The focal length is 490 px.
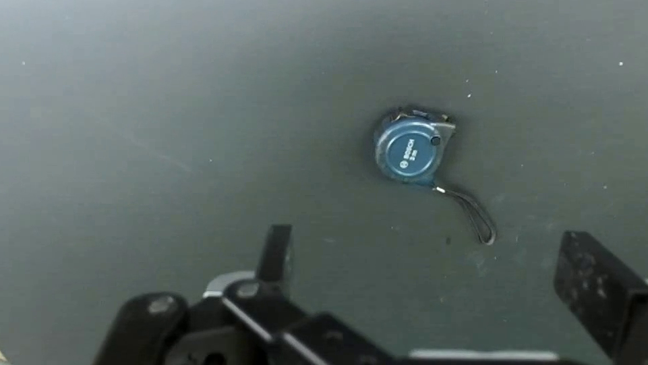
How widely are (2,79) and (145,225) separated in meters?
0.176

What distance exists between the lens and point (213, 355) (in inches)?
4.48

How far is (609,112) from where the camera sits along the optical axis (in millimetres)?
416

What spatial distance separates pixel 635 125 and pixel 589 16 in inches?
4.28

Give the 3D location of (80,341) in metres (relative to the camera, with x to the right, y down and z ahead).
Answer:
(-0.285, 0.187, 0.585)

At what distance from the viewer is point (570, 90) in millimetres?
409

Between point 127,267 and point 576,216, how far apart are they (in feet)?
1.499

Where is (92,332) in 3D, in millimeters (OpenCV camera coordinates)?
(-268, 173, 575)

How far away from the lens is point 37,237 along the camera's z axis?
0.513 meters

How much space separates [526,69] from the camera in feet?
1.325

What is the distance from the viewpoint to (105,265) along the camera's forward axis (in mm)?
527

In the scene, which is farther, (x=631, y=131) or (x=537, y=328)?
(x=537, y=328)

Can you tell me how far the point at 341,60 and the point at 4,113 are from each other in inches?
11.95

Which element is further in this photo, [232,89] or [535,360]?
[232,89]

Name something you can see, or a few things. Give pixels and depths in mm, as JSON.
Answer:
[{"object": "tape measure", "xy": [412, 149], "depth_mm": 408}]

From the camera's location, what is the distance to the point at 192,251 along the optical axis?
1.680 ft

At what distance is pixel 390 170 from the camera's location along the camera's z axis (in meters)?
0.417

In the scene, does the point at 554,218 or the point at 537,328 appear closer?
the point at 554,218
